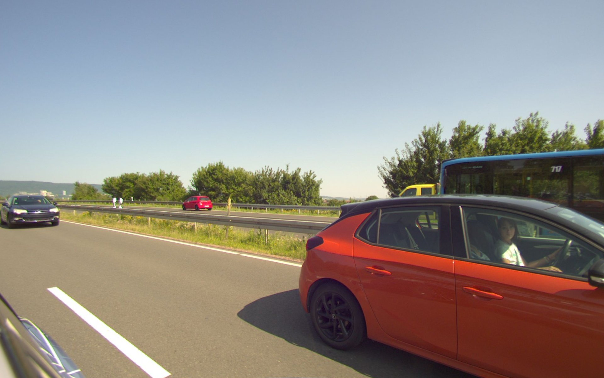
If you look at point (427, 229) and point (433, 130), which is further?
point (433, 130)

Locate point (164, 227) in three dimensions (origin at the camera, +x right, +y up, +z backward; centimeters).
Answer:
(-532, -156, -1264)

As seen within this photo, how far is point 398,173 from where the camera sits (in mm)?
25286

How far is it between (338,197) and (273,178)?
3512 cm

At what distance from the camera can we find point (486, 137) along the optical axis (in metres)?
22.6

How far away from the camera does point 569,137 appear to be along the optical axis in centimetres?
2177

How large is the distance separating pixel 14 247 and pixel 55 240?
4.77 ft

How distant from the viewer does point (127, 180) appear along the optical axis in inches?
2296

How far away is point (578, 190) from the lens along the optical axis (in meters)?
9.44

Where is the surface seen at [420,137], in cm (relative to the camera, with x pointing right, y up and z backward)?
(1014, 400, -2579)

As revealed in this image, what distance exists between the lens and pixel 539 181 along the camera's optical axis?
10415mm

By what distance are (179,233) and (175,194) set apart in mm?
37922

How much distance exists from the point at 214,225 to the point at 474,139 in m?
21.3

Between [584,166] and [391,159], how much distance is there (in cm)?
1596

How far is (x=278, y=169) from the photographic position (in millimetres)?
37696

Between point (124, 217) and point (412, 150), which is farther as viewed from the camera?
point (412, 150)

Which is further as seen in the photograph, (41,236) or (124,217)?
(124,217)

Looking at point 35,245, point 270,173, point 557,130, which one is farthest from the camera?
point 270,173

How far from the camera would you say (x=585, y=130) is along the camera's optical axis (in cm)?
2212

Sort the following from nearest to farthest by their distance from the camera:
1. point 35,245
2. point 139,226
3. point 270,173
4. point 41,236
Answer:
1. point 35,245
2. point 41,236
3. point 139,226
4. point 270,173

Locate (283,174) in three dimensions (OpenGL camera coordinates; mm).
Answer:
(-1575, 1435, -36008)

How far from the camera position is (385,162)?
26046 mm

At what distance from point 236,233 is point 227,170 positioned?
3128 centimetres
